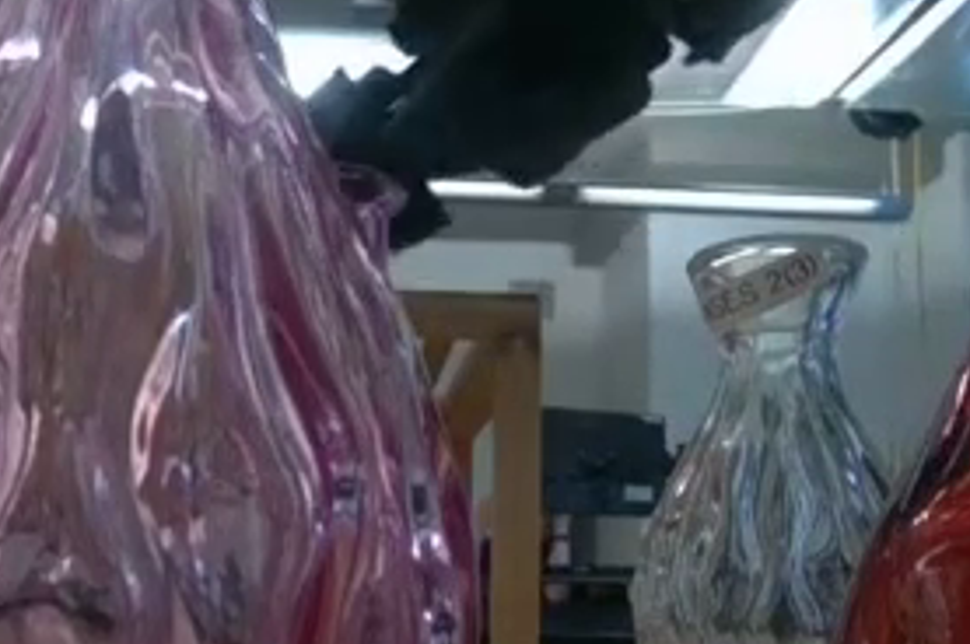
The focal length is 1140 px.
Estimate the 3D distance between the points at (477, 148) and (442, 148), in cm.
1.0
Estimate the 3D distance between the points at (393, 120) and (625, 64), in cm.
6.5
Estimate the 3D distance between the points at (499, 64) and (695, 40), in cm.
5.5
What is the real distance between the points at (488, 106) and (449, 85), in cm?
1.2
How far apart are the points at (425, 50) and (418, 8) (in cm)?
2.4
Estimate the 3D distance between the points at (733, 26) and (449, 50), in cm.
7.0
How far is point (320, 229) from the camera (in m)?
0.323
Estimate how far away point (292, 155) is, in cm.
41.3
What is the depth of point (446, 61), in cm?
28.9
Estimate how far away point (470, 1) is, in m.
0.302
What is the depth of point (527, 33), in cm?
30.7
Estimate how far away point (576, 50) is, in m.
0.302
